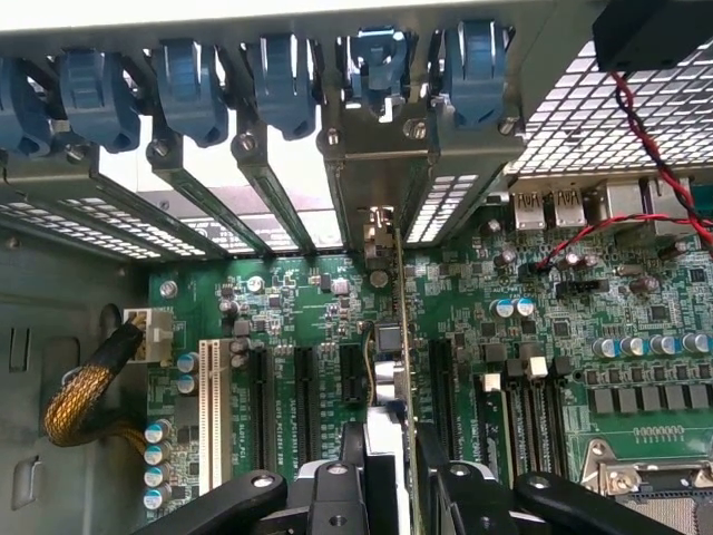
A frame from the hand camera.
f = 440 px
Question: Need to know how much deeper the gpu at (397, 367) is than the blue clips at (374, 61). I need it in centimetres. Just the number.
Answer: 5.5

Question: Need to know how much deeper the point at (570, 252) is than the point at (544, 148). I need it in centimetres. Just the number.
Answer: 5.3

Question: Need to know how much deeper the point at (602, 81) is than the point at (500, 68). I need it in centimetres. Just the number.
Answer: 2.4

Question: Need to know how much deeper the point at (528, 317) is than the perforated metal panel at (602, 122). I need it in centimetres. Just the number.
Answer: 7.1

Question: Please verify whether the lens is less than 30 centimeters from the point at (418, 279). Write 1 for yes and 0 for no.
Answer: 1

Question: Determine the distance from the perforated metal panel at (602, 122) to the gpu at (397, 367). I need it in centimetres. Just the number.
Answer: 10.0

